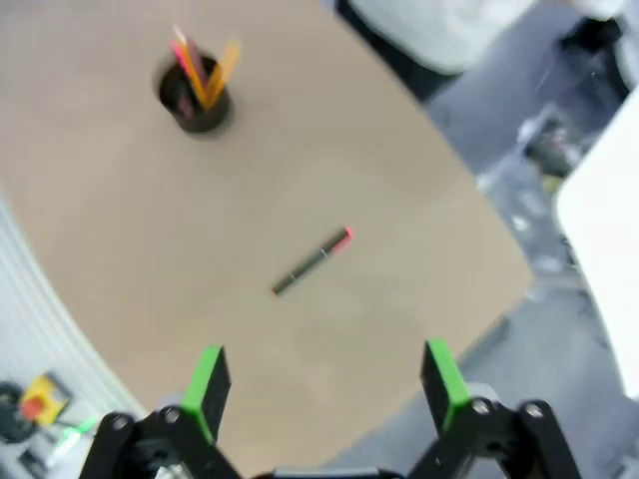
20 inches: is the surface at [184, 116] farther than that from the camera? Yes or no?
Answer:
no
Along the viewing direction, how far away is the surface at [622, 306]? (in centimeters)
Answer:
56.5 centimeters
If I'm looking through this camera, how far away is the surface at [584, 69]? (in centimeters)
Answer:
156.4 centimeters
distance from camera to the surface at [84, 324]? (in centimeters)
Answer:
44.9 centimeters
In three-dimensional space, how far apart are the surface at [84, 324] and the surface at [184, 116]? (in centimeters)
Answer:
33.2 centimeters
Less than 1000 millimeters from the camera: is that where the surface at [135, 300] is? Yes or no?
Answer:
yes
